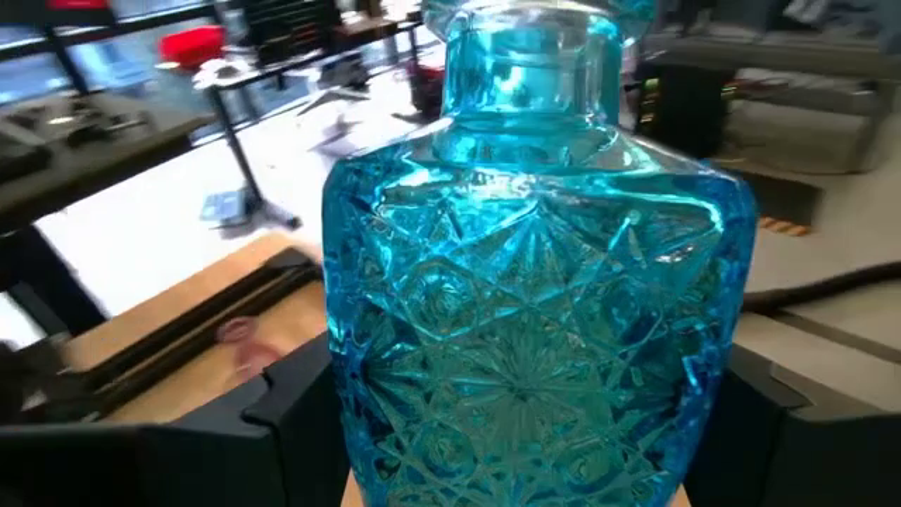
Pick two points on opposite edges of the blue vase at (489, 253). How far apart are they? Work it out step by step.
Actual size ≈ 6.7 cm
Opposite edges: (325, 253), (749, 253)
Apparent size = 749 − 325 = 424 px
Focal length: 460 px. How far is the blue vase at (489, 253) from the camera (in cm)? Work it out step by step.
Depth = focal length × actual size / apparent size = 460 × 6.7 / 424 = 7.3 cm
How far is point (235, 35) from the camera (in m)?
2.503
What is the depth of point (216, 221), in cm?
250.1
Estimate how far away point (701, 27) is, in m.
2.727
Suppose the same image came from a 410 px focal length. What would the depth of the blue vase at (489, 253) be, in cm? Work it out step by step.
Depth = focal length × actual size / apparent size = 410 × 6.7 / 424 = 6.5 cm
